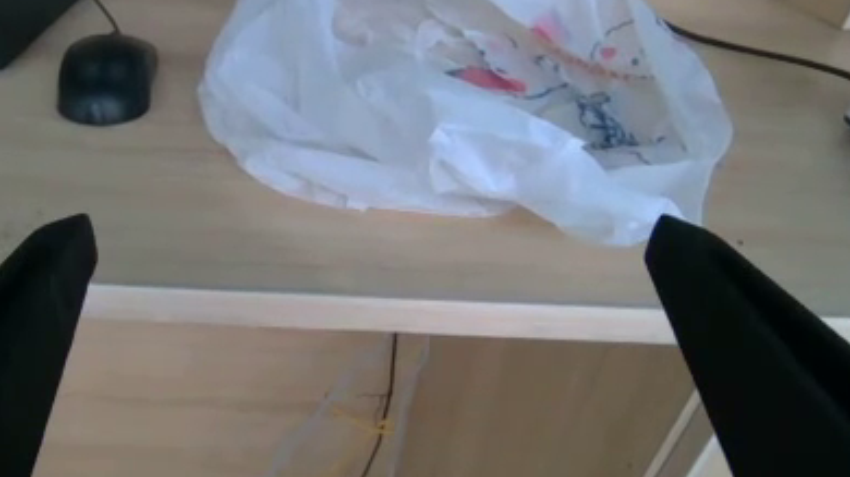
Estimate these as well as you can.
Estimate the width of the mouse: is it below 0.03 meters? Return a boolean.
false
If the robot picked up the bag near (465, 46), which horizontal direction would it need to carry it to reach the mouse?
left
